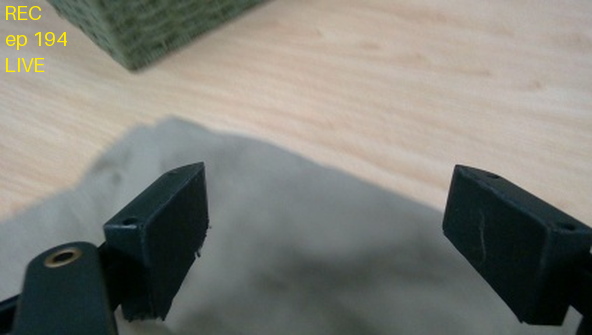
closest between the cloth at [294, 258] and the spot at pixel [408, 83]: cloth at [294, 258]
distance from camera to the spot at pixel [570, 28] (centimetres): 24
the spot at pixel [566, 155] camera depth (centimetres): 17
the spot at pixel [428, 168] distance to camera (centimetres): 17
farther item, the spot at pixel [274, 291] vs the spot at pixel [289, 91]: spot at pixel [289, 91]
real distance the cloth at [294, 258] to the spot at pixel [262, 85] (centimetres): 13
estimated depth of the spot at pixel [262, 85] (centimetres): 22
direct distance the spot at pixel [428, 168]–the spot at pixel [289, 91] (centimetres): 11
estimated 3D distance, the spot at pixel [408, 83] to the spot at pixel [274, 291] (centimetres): 17
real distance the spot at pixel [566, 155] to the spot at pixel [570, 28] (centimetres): 14
